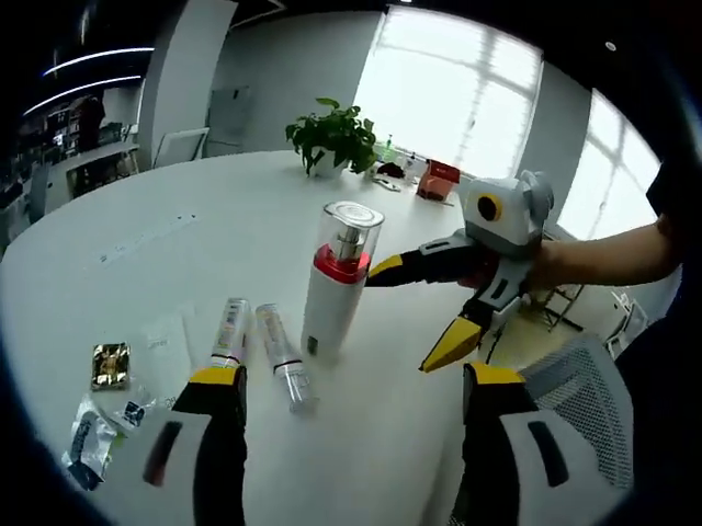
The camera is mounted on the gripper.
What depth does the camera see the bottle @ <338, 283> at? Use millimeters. 169 millimeters.
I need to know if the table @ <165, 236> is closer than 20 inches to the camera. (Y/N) Y.
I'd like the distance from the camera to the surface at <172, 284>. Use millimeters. 254 millimeters.
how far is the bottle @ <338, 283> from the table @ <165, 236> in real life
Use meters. 0.397 meters.
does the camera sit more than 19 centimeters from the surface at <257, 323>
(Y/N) Y.
